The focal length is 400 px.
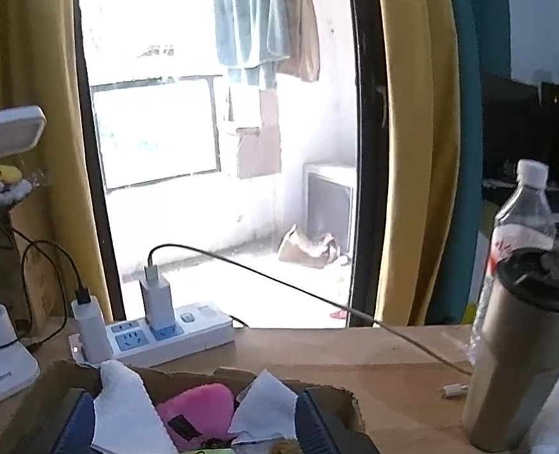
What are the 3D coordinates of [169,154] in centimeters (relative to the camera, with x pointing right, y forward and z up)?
(-59.8, 214.0, 41.7)

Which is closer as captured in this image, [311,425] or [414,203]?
[311,425]

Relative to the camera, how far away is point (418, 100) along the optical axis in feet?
2.762

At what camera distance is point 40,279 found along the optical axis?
47.2 cm

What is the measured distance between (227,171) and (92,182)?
1.582m

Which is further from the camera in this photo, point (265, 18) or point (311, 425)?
point (265, 18)

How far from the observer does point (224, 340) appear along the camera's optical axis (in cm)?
44.7

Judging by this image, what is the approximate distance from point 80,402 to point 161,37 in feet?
6.501

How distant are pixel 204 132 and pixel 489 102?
1.489 metres

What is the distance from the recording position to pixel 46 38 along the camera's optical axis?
43.5 centimetres

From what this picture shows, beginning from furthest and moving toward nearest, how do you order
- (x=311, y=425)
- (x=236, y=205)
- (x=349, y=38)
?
(x=236, y=205) → (x=349, y=38) → (x=311, y=425)

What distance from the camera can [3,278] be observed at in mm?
403

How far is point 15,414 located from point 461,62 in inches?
42.85

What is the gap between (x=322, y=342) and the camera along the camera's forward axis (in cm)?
45.3

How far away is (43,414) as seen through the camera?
10.38 inches

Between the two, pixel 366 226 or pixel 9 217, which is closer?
pixel 9 217

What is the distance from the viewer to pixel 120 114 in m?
1.973

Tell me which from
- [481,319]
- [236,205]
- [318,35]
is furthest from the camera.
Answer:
[236,205]

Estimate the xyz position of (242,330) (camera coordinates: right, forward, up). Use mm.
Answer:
(-45, 476, -127)

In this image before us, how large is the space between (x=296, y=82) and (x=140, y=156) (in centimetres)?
95.7

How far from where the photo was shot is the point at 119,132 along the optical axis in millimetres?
1997

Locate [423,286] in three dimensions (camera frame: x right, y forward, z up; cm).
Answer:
(39.1, 101.0, -14.5)

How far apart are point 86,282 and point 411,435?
1.666 ft
